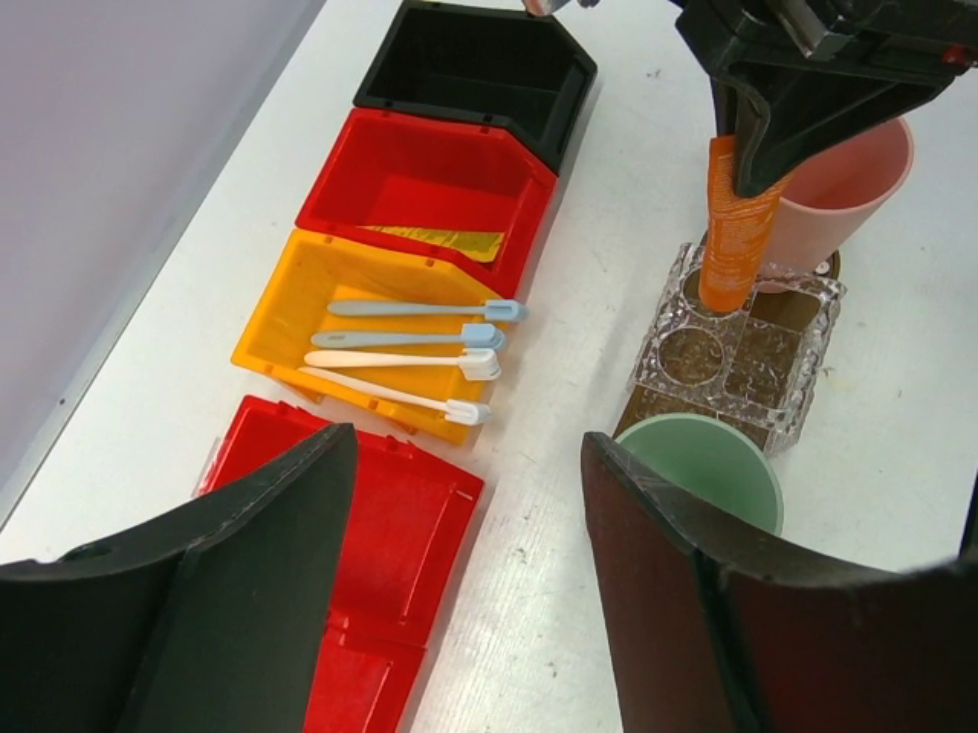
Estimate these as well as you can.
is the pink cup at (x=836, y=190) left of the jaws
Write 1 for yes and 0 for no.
0
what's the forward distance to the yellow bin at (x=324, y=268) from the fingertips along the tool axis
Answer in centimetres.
Roughly 31.0 cm.
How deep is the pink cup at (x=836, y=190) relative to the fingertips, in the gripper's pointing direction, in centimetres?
26.3 cm along the approach axis.
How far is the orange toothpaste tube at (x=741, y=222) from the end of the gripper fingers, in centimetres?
About 19.4 cm from the orange toothpaste tube at (x=741, y=222).
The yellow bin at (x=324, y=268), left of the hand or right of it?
From what I can see, left.
